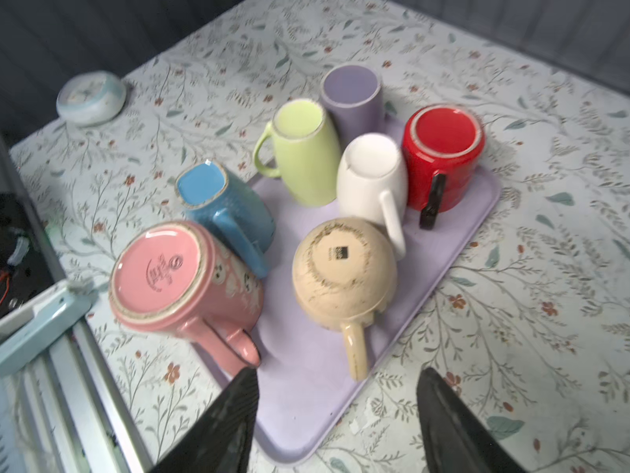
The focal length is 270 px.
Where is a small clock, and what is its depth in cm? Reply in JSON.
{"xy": [90, 99], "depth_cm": 45.2}
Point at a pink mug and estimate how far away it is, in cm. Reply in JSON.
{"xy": [185, 289], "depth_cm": 19.8}
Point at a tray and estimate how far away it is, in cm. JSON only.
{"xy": [308, 388], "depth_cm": 26.4}
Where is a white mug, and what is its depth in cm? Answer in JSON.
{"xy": [371, 179], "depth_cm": 23.8}
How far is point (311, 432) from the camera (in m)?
0.248
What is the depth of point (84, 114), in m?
0.447
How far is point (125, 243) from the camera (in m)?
0.362
